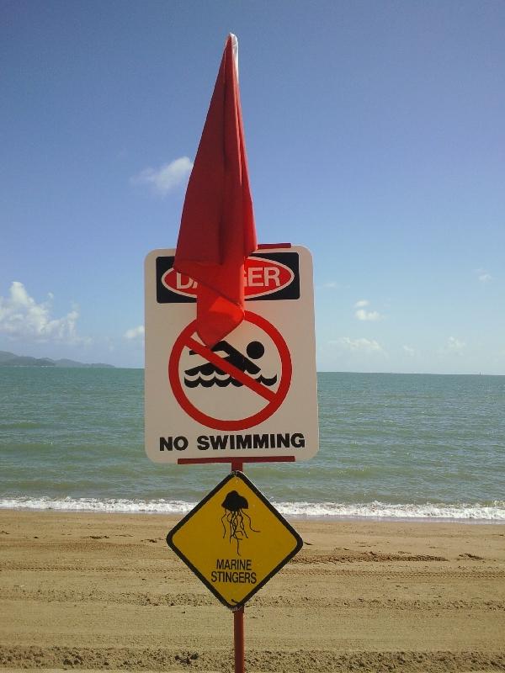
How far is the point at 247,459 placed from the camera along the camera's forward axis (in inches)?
85.4

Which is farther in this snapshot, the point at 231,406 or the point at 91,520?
the point at 91,520

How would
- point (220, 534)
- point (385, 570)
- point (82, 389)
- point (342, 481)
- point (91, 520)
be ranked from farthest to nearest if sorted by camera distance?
point (82, 389) → point (342, 481) → point (91, 520) → point (385, 570) → point (220, 534)

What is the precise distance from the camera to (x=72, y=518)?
934 cm

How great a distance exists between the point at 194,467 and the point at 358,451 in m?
7.73

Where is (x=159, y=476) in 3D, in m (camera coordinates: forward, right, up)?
(13.94, -2.54, -3.83)

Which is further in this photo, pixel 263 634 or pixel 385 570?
pixel 385 570

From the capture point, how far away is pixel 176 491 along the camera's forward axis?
12.4 metres

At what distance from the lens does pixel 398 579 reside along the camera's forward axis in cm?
593

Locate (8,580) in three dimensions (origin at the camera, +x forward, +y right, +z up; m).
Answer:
(5.75, -2.75, -2.75)

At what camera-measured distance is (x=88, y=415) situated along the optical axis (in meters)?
32.1

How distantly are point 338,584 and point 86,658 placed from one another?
2.86 m

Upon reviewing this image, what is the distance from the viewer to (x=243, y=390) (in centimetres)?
220

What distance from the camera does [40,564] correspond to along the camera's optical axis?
20.8 ft

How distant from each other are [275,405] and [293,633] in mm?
3157

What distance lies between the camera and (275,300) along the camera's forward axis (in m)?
2.24

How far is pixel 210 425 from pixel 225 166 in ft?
3.65

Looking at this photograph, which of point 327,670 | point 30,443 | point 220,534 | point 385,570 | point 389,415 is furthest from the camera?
point 389,415

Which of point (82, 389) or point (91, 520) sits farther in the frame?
point (82, 389)

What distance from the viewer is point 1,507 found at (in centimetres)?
1081

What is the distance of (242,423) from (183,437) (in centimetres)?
27

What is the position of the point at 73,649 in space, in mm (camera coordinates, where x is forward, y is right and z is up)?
(4074, -1430, -2500)

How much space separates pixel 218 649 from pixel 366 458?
1489cm
